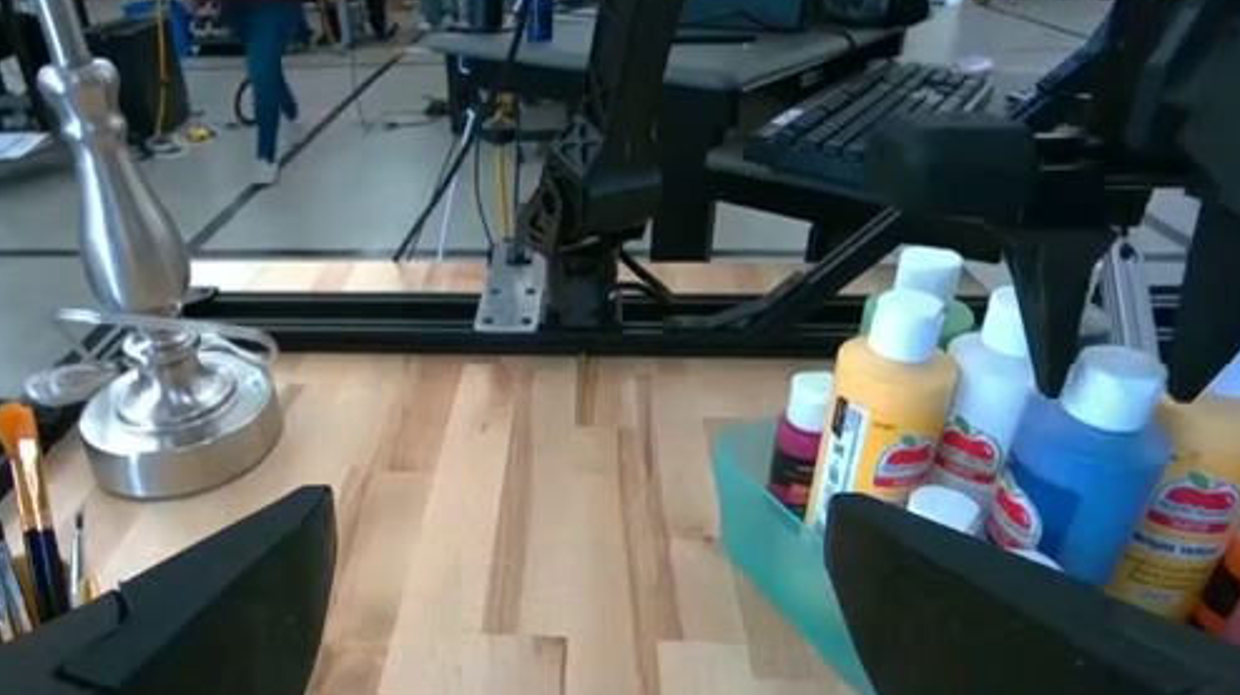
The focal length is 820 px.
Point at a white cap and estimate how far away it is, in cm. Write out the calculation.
Position in the image: (1118, 377)
Opposite edges: (1096, 428), (1128, 349)
Size in the image = √((1128 − 1096)² + (428 − 349)²) = 85 px
Physical size ≈ 3.3 cm
Depth = focal length × physical size ÷ size in the image = 820 × 3.3 ÷ 85 = 31.8 cm
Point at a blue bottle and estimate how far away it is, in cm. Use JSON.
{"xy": [1090, 452], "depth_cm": 29.9}
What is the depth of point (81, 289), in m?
2.770
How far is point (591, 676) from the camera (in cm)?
38.3
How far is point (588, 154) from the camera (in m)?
0.541
